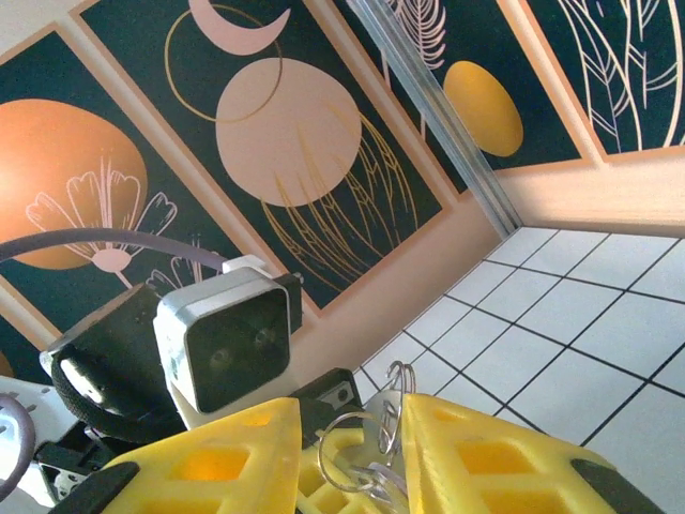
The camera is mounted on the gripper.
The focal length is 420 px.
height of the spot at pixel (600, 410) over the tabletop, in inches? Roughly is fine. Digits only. 0
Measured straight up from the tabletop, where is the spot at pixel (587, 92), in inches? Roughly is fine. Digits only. 8
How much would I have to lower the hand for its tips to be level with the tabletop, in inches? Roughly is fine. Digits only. 12
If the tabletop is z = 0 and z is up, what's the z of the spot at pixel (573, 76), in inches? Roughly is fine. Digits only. 9
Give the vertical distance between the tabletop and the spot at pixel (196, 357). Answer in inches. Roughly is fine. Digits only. 13
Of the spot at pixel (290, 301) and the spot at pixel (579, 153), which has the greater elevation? spot at pixel (290, 301)
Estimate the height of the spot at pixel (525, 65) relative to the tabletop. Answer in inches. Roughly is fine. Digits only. 10
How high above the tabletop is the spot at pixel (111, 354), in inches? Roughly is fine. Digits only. 13
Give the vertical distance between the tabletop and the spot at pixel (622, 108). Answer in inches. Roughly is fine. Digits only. 7
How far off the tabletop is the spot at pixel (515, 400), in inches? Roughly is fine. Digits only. 0
